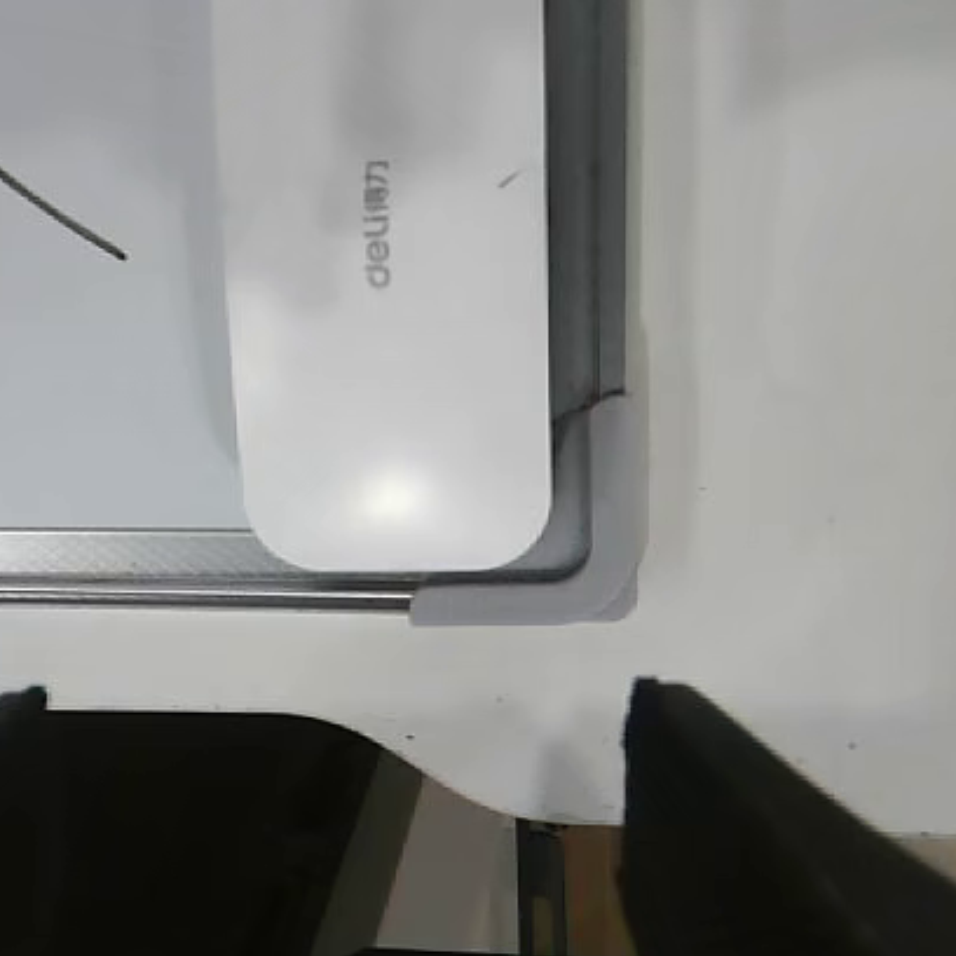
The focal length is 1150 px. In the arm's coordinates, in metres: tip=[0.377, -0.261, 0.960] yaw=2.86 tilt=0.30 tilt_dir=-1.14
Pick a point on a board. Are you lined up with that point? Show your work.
Board: pixel (130, 399)
Spot straight below the gripper: (432, 548)
Error right in the image ≈ -0.071 m
Error up in the image ≈ 0.024 m
Image right, in the arm's axes = (cos(yaw), sin(yaw)) = (cos(2.86), sin(2.86)) = (-0.961, 0.278)
Image up, in the arm's axes = (-sin(yaw), cos(yaw)) = (-0.278, -0.961)
Move = error right * image right + error up * image up = -0.071 * (-0.961, 0.278) + 0.024 * (-0.278, -0.961) = (0.062, -0.043) m
Goal = tip + move = (0.377, -0.261) + (0.062, -0.043) = (0.439, -0.304) m
Distance to move = sqrt(0.062^2 + (-0.043)^2) = 0.075 m
Lined up (within 0.02 m)? 0.075 >= 0.02, so no
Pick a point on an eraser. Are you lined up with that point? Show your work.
Eraser: pixel (387, 303)
Spot straight below the gripper: (432, 548)
Error right in the image ≈ -0.009 m
Error up in the image ≈ 0.046 m
Image right, in the arm's axes = (cos(yaw), sin(yaw)) = (cos(2.86), sin(2.86)) = (-0.961, 0.278)
Image up, in the arm's axes = (-sin(yaw), cos(yaw)) = (-0.278, -0.961)
Move = error right * image right + error up * image up = -0.009 * (-0.961, 0.278) + 0.046 * (-0.278, -0.961) = (-0.004, -0.047) m
Goal = tip + move = (0.377, -0.261) + (-0.004, -0.047) = (0.373, -0.308) m
Distance to move = sqrt((-0.004)^2 + (-0.047)^2) = 0.047 m
Lined up (within 0.02 m)? 0.047 >= 0.02, so no
